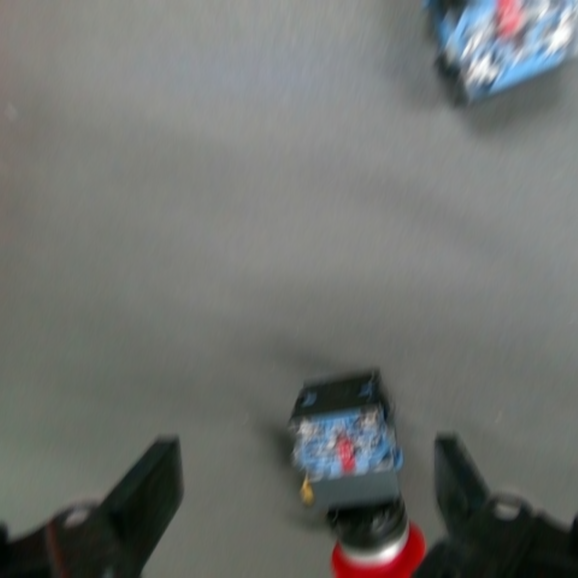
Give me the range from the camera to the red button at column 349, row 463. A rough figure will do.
~155mm
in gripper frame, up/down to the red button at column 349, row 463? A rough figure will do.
7mm up
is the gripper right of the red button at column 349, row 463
no
